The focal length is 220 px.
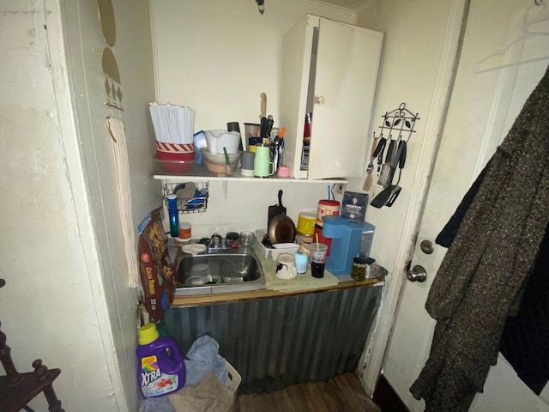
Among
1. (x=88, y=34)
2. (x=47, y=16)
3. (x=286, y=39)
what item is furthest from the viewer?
(x=286, y=39)

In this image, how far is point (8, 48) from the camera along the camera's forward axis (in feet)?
1.41

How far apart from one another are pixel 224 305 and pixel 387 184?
1.05 metres

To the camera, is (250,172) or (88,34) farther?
(250,172)

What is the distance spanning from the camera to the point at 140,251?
33.4 inches

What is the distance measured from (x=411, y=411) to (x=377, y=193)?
3.68 feet

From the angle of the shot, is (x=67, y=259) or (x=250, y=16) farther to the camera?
(x=250, y=16)

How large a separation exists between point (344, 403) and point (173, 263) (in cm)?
132

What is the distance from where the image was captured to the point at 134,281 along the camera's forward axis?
2.54ft

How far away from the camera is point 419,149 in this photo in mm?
1009

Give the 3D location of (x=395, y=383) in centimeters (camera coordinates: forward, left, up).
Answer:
(119, -66, -97)

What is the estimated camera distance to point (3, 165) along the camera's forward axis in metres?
0.47

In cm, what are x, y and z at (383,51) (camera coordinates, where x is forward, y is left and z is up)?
(120, -60, 85)

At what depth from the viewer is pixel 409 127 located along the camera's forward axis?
1.06m

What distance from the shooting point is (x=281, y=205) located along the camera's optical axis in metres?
1.57

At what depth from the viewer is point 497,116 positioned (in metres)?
0.76

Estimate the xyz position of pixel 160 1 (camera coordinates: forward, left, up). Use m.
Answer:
(1.12, 0.58, 1.05)

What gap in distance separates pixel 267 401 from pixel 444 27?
6.77ft

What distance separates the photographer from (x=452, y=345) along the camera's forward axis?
733mm

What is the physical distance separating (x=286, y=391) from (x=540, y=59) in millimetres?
1899

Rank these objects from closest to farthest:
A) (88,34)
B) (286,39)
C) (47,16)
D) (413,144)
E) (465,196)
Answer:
(47,16) → (88,34) → (465,196) → (413,144) → (286,39)

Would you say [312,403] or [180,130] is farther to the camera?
[312,403]
